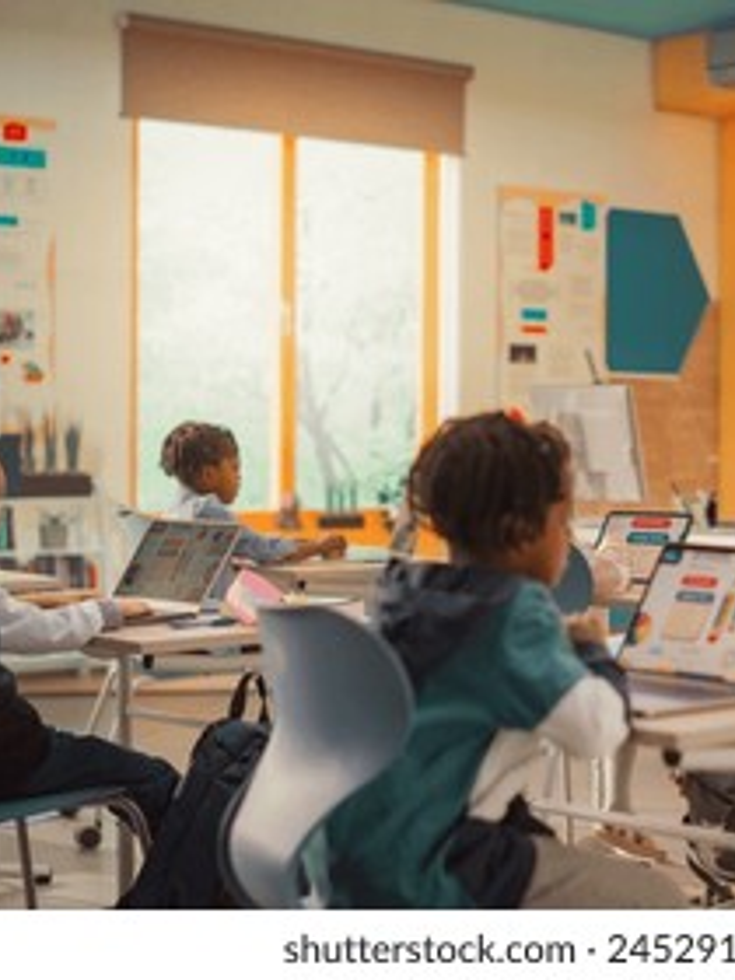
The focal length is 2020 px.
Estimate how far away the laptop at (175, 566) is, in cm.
437.5
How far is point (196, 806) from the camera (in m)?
3.361
